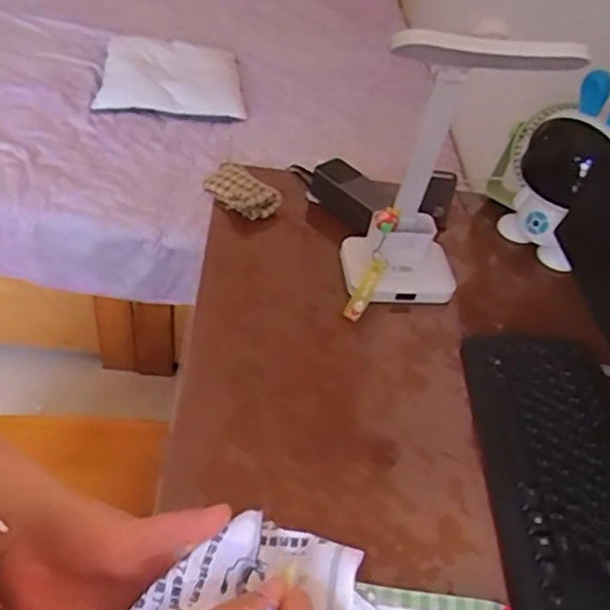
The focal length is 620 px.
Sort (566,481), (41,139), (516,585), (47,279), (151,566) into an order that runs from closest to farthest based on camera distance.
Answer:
1. (151,566)
2. (516,585)
3. (566,481)
4. (47,279)
5. (41,139)

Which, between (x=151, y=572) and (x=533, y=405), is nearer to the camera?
(x=151, y=572)

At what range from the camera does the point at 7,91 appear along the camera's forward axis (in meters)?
1.58

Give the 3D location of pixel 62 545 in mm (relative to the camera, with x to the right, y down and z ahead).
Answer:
(-126, 125, 322)

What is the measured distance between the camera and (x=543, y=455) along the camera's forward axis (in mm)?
620

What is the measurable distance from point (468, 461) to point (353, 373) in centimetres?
15.7

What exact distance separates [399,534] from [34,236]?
3.399ft

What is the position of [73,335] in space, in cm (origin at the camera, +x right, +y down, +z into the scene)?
(-59.5, 7.7, 159.5)

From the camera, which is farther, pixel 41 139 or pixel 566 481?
pixel 41 139

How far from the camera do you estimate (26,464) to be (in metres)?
0.35

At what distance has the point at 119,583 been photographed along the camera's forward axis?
0.33 m

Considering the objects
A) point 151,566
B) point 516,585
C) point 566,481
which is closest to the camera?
point 151,566

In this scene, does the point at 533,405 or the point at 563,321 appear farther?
the point at 563,321

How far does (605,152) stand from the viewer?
72.8 cm

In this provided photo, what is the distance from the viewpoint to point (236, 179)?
0.92 meters

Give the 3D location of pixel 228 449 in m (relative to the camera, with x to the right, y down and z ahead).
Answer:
(-0.075, 0.141, 0.605)

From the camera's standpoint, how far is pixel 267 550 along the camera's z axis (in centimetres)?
36.4

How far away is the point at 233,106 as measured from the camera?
1722 mm

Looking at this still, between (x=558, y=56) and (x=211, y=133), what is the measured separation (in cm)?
133.2

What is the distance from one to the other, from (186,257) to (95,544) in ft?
3.40

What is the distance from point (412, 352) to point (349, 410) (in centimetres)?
11.7

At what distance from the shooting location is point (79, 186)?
4.476 feet

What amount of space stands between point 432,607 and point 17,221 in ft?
3.73
